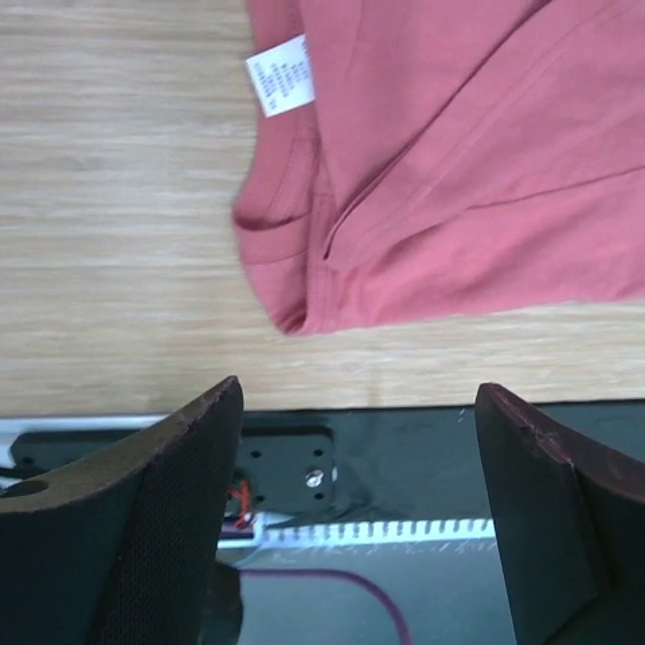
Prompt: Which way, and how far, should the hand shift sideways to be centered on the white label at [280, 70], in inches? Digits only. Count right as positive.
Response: -1.5

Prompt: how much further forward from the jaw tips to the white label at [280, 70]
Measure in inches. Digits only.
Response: 6.1

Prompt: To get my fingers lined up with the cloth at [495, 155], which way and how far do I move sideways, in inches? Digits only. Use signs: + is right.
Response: +2.6

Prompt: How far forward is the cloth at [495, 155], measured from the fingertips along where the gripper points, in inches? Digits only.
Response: 6.1

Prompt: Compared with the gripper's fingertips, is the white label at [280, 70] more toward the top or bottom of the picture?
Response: top

